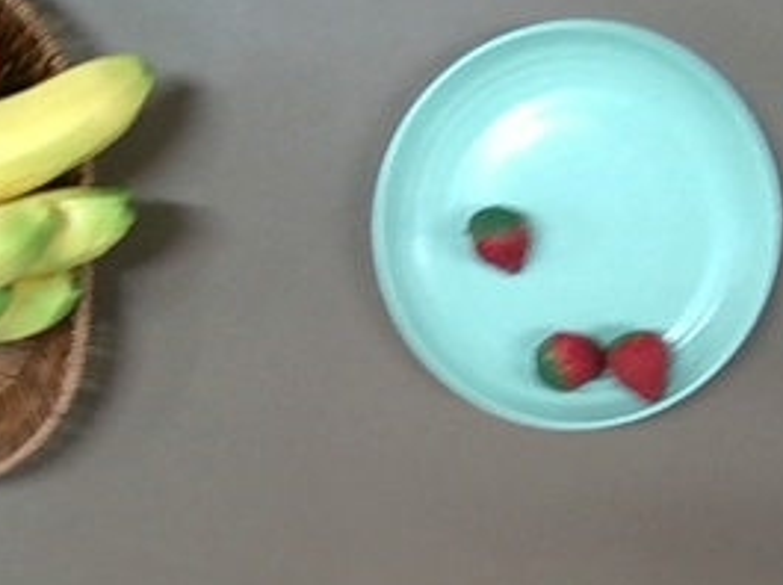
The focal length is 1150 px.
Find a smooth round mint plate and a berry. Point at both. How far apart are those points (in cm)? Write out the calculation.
Smooth round mint plate: at (633, 161), depth ≈ 57.1 cm
Berry: at (642, 353), depth ≈ 57.0 cm
Gap across the image ≈ 9.6 cm
Depth gap = 57.1 - 57.0 = 0.1 cm
Straight-line distance = √(gap across the image² + depth gap²) = √(9.6² + 0.1²) = 9.6 cm
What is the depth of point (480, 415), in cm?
61.4
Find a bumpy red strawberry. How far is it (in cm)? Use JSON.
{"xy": [497, 231], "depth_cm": 55.8}
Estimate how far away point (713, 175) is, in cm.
56.7
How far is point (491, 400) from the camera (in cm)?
58.9
